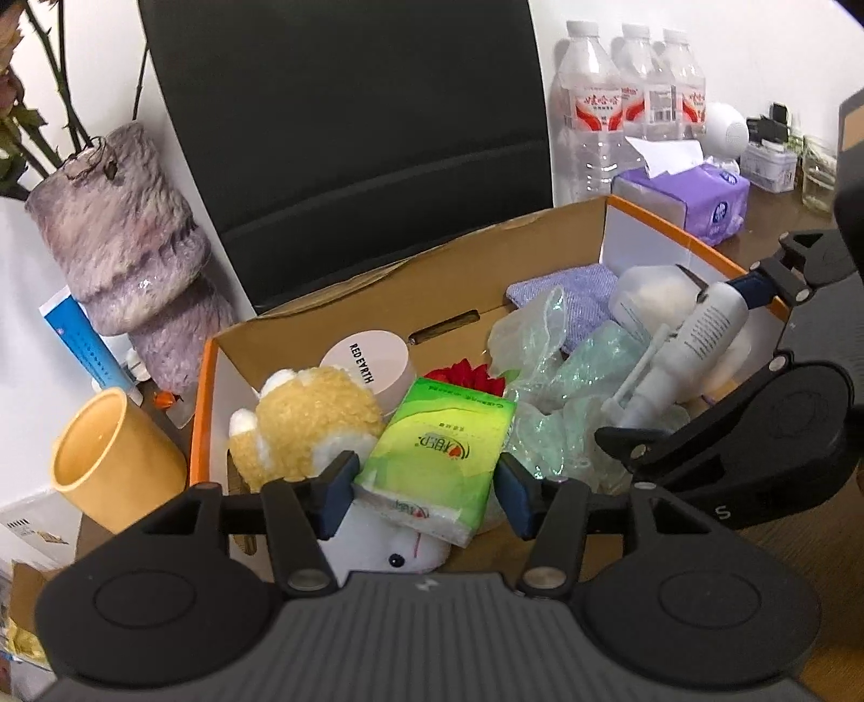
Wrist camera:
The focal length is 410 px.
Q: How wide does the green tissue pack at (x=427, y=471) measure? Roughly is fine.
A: 5 cm.
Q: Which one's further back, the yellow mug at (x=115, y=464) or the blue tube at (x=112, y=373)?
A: The blue tube.
